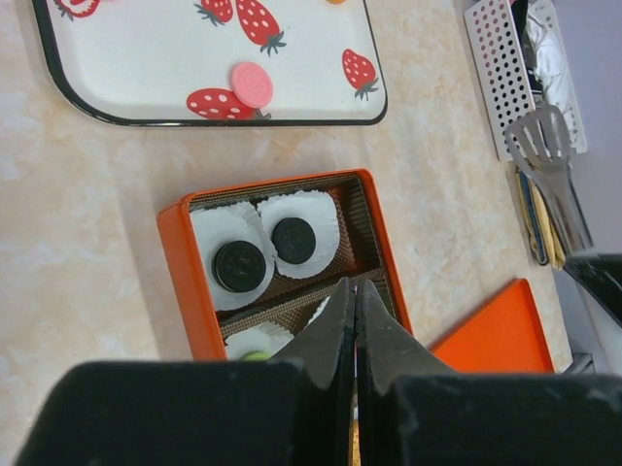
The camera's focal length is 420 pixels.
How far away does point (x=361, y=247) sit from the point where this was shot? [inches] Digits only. 17.7
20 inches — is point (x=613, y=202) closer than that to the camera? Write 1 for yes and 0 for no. 0
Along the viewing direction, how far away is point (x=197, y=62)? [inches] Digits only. 15.6
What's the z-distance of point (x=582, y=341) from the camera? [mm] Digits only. 802
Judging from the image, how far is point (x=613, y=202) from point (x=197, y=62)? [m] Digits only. 0.755
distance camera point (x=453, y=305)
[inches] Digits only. 22.3
